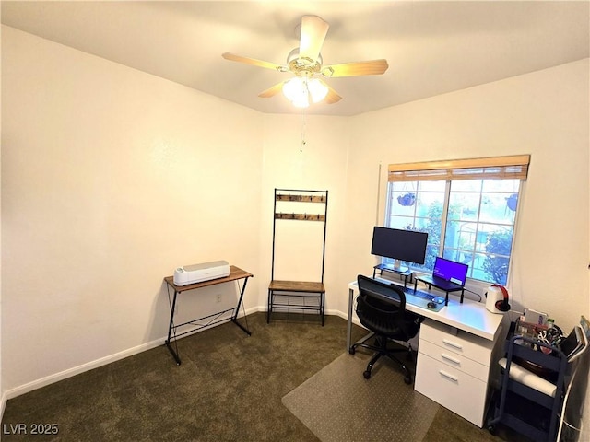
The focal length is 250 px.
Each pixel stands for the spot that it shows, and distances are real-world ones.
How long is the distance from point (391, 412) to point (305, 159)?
2697 mm

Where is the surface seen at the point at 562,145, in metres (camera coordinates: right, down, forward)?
(1.98, -0.55, 1.83)

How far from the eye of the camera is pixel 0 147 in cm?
171

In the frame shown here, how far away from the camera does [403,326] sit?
2.11 meters

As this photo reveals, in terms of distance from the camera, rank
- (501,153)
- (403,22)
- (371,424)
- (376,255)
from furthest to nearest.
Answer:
1. (376,255)
2. (501,153)
3. (371,424)
4. (403,22)

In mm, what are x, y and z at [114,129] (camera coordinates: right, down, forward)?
(-1557, -792, 2143)

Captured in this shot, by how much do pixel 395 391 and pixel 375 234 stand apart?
4.74 ft

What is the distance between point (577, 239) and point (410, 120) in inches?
66.5

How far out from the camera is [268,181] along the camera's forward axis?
329cm

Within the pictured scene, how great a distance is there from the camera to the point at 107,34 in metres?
1.74

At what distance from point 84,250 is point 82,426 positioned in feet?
4.13

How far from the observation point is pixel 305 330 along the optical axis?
9.79 feet

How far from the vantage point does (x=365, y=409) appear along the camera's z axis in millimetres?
1890

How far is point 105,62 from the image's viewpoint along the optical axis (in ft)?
6.73

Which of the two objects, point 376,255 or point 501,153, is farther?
point 376,255

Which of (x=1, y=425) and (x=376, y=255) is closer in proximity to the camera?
(x=1, y=425)

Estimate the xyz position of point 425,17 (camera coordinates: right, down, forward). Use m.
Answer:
(0.75, -1.17, 1.42)

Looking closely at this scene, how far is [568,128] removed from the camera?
1808 mm

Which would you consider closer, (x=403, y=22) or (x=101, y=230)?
(x=403, y=22)

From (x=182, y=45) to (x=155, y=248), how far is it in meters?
1.79

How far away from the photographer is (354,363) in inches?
95.5

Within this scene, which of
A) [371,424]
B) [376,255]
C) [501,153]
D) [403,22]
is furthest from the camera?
[376,255]

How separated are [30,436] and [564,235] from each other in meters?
3.90
